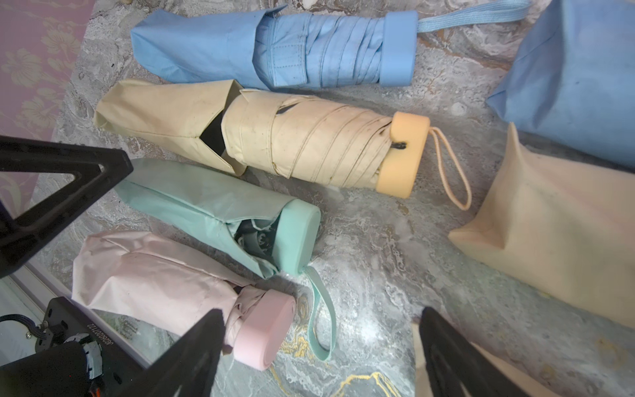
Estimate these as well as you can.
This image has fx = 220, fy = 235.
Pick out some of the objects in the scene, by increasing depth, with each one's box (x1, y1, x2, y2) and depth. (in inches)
- beige folding umbrella: [94, 79, 471, 210]; 5.6 in
- blue folding umbrella: [131, 0, 530, 90]; 7.1 in
- beige fabric pouch: [93, 79, 246, 176]; 7.8 in
- blue fabric pouch: [131, 7, 281, 89]; 8.0 in

